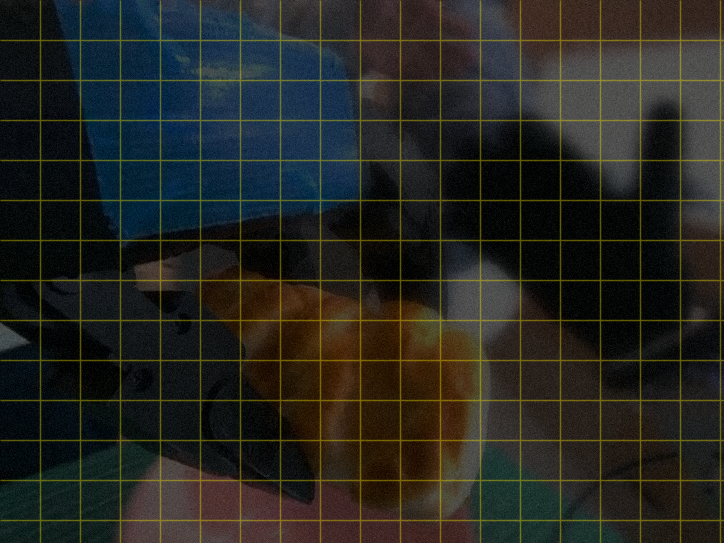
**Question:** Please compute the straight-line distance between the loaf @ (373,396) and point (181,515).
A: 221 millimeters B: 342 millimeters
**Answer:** A: 221 millimeters

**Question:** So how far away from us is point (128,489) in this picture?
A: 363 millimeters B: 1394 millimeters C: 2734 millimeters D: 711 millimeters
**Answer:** A: 363 millimeters

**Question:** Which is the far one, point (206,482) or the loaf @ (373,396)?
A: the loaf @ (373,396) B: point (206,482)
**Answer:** B: point (206,482)

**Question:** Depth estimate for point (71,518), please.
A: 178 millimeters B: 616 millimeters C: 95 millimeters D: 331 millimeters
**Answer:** D: 331 millimeters

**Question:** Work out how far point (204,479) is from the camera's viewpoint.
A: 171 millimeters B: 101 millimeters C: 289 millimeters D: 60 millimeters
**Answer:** C: 289 millimeters

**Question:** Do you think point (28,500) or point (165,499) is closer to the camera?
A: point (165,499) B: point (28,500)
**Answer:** A: point (165,499)

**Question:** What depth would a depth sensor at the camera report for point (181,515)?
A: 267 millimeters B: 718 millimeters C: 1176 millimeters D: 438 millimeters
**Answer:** A: 267 millimeters

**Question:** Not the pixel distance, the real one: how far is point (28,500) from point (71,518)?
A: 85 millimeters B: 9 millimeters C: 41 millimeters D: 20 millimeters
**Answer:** C: 41 millimeters

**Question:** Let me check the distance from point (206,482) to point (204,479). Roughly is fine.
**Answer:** 4 millimeters

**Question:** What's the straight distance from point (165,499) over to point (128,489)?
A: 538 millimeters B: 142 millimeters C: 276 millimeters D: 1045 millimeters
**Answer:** B: 142 millimeters

